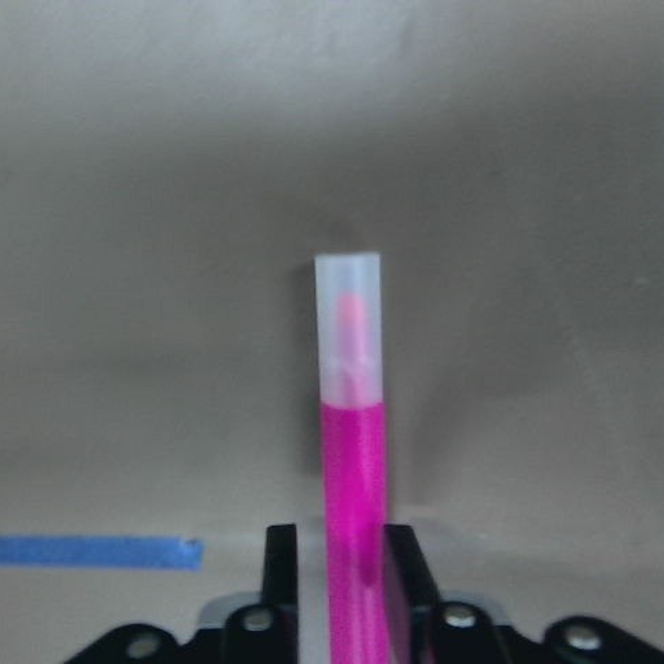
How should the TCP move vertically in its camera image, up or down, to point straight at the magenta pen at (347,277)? Head up to aim at the magenta pen at (347,277).
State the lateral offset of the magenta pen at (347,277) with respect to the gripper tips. I'd say 0.2 centimeters right.
